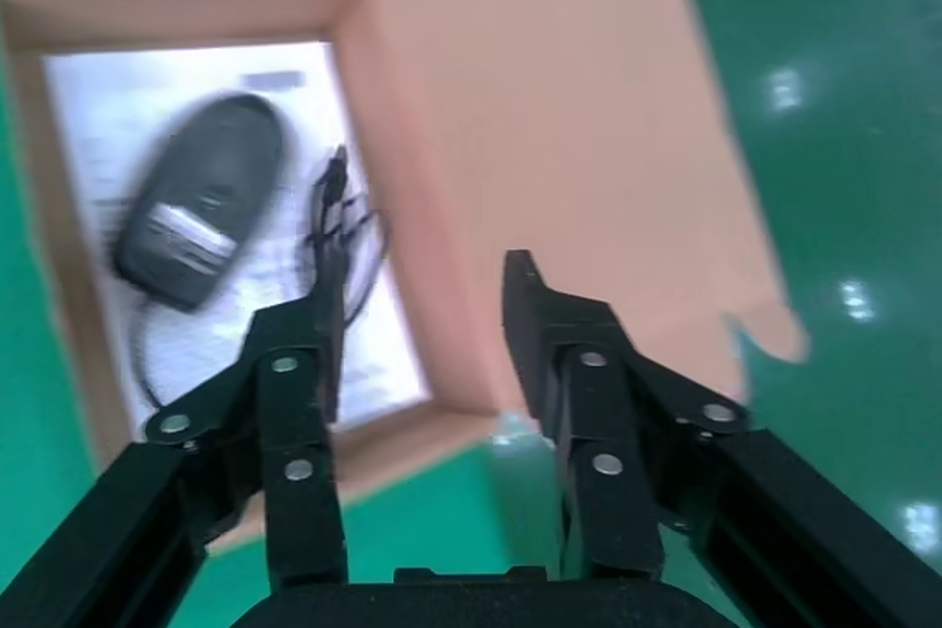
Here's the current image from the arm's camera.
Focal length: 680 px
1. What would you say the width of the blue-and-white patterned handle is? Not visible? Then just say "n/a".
n/a
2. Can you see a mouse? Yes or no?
yes
